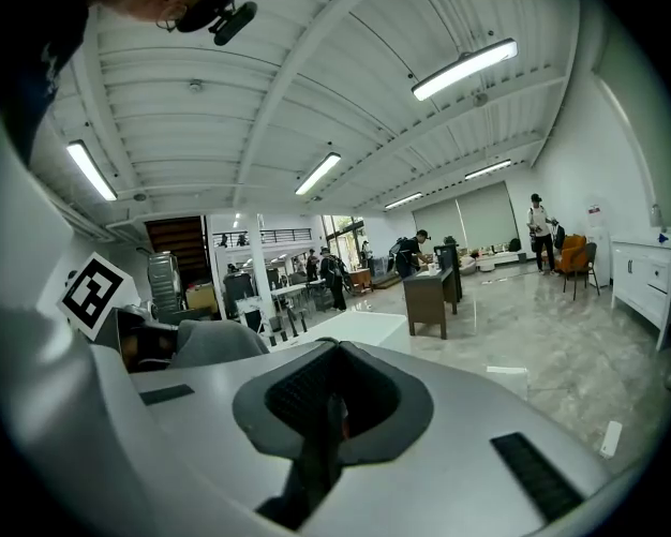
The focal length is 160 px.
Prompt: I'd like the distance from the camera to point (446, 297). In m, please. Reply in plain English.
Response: In this image, the depth of point (446, 297) is roughly 2.297 m.

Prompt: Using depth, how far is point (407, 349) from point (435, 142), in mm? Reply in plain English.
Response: Measured in 3D, the distance from point (407, 349) to point (435, 142) is 3323 mm.

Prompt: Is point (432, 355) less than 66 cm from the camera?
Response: no

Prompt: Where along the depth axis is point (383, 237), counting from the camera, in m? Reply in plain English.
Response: The range from the camera to point (383, 237) is 4.889 m.

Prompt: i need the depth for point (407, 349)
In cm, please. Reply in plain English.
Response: Looking through the camera, point (407, 349) is about 120.5 cm away.

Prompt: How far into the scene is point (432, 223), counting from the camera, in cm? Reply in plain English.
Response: Measured from the camera, point (432, 223) is 443.3 cm away.

